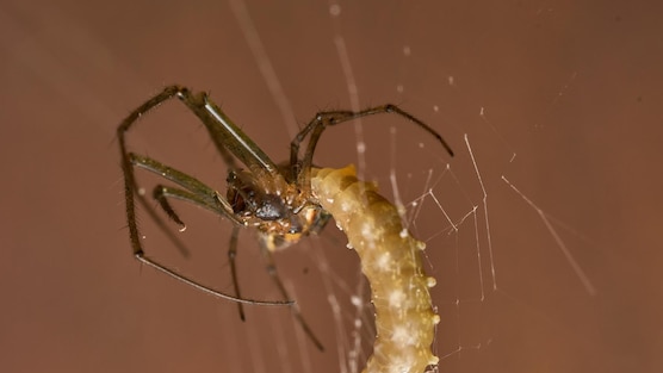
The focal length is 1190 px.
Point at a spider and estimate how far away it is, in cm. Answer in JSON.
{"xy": [246, 187], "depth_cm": 5.3}
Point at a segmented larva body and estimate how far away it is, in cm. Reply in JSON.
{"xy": [385, 291], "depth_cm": 4.5}
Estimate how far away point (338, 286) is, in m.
0.072
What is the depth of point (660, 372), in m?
0.047
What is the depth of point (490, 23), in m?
0.051
